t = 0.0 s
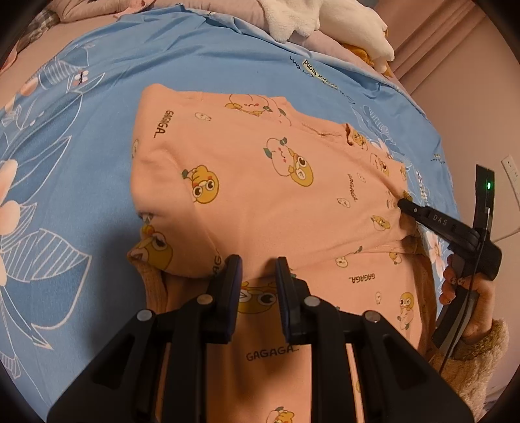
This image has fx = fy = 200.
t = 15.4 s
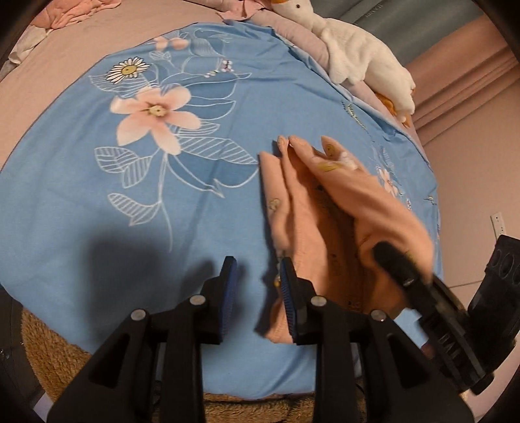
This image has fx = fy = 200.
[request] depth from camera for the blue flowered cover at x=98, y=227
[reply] 4.5 inches.
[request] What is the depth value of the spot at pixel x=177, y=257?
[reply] 5.6 inches.
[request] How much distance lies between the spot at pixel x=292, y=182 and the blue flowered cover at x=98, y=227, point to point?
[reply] 7.1 inches.
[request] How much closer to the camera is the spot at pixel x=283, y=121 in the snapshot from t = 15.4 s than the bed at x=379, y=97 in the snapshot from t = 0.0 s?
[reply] 5.9 inches.
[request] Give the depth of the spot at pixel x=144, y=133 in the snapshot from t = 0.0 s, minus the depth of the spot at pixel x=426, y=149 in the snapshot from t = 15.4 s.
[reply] -45.5 inches.
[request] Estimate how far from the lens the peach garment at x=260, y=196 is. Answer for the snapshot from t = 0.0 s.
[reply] 5.1 inches.
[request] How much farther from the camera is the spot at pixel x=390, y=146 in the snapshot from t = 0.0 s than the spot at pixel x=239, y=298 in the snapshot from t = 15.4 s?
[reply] 6.8 inches.
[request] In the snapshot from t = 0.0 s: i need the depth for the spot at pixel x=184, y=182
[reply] 3.9 inches.
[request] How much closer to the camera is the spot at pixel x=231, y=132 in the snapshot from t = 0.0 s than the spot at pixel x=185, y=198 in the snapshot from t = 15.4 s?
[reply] 1.0 inches.
